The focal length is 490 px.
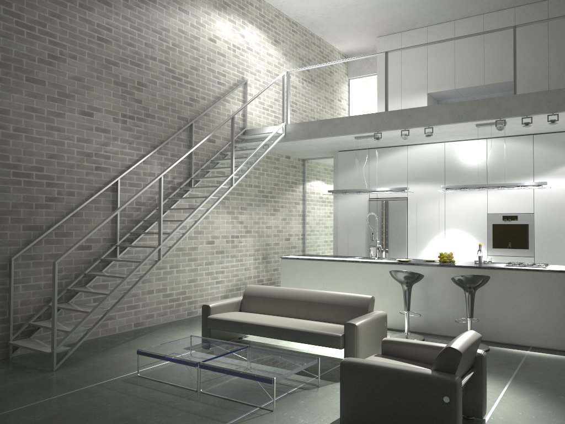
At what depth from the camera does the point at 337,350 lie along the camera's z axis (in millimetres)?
5931

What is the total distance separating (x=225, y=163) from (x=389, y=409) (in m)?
6.11

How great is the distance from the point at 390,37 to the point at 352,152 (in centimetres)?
366

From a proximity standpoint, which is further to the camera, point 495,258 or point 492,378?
point 495,258

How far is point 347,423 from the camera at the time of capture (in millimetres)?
3500

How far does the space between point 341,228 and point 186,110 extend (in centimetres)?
380

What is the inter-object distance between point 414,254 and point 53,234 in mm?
5969

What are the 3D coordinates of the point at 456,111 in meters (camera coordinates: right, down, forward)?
(2.51, -1.46, 7.07)

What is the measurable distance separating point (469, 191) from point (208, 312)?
5.01m

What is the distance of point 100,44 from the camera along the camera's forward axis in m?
6.60

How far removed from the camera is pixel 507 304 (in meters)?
6.27

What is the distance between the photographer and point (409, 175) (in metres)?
8.97

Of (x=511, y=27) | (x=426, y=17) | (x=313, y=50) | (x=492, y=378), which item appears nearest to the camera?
(x=492, y=378)

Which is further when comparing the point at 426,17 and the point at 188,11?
the point at 426,17

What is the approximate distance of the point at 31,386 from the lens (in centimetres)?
455

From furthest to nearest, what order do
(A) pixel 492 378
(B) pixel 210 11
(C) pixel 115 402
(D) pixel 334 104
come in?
(D) pixel 334 104 > (B) pixel 210 11 > (A) pixel 492 378 > (C) pixel 115 402

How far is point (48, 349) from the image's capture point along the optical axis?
514 centimetres

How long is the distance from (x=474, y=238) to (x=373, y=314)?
381cm

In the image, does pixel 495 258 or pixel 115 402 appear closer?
pixel 115 402

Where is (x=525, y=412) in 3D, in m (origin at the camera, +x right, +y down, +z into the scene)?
(1.98, 1.63, 3.99)

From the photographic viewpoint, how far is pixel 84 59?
639cm

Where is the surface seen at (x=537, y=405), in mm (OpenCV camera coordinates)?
(2158, 1635, 4138)

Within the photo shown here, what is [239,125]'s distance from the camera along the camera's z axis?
9090 mm
